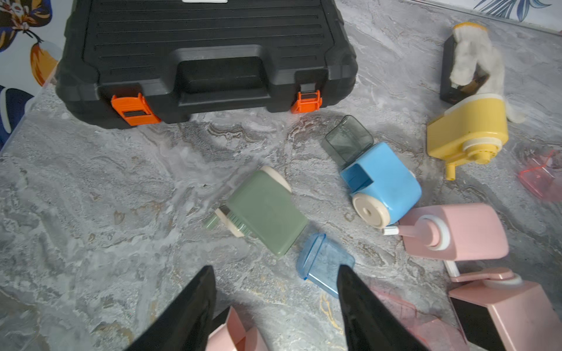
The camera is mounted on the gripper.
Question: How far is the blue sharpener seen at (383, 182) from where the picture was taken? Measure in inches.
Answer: The depth is 9.2 in.

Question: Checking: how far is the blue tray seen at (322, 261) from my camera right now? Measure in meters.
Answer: That's 0.228 m.

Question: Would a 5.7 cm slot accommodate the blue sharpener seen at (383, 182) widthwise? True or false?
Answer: false

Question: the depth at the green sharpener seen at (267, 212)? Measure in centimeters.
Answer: 21.0 cm from the camera.

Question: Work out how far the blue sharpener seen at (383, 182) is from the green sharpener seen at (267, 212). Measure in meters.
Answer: I get 0.140 m.

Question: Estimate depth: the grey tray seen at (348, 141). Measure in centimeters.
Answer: Depth: 30.4 cm.

